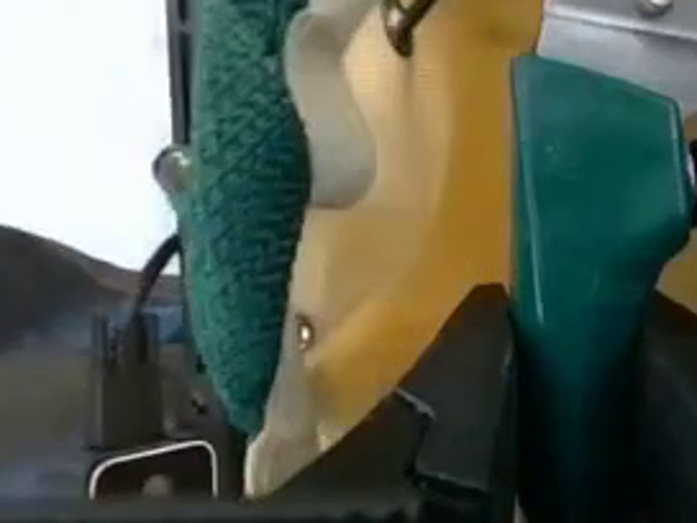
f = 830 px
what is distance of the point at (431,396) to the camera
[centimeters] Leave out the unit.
7.5
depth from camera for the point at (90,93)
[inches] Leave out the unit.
68.7
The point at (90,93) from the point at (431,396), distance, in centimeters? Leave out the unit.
178.0
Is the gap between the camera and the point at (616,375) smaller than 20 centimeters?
Yes
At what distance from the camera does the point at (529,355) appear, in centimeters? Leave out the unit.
9.5
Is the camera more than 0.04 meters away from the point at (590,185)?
Yes
